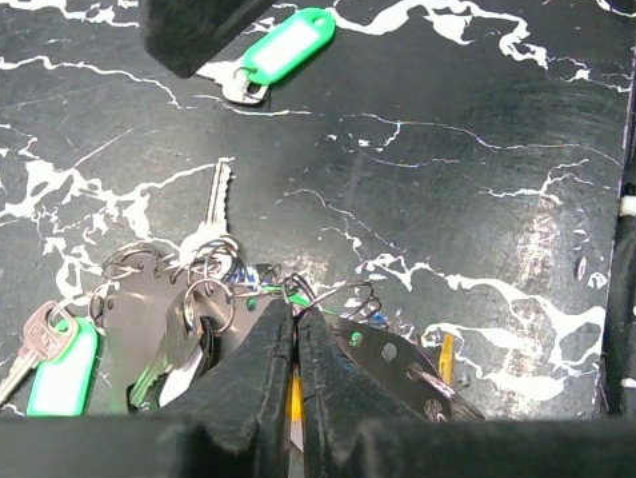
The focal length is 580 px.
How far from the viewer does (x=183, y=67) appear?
0.11m

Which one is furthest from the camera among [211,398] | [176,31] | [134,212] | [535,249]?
[134,212]

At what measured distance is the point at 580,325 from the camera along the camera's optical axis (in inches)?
8.42

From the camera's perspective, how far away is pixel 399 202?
0.24 meters

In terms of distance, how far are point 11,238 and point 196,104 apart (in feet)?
0.33

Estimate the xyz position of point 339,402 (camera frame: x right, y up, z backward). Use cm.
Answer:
(0.3, -2.3, -8.1)

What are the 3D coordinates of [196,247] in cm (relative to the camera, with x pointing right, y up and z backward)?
(-5.0, -0.4, -23.6)

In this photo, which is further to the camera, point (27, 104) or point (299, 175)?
point (27, 104)

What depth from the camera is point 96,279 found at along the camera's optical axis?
9.34 inches

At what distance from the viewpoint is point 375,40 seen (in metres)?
0.26

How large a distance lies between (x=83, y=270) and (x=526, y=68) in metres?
0.21

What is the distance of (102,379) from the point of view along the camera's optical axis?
0.733 ft

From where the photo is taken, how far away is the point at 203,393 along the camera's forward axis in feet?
0.28

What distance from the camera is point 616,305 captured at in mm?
218

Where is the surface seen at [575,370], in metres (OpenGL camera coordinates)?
(0.093, -0.047, -0.209)

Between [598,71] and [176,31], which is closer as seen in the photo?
[176,31]

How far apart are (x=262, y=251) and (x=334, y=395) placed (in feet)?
0.50

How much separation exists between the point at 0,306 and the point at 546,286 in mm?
220

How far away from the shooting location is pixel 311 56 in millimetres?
261

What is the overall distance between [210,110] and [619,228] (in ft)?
0.58

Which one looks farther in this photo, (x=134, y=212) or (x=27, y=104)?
(x=27, y=104)

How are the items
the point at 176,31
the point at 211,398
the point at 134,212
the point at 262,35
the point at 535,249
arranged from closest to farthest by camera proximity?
the point at 211,398, the point at 176,31, the point at 535,249, the point at 134,212, the point at 262,35
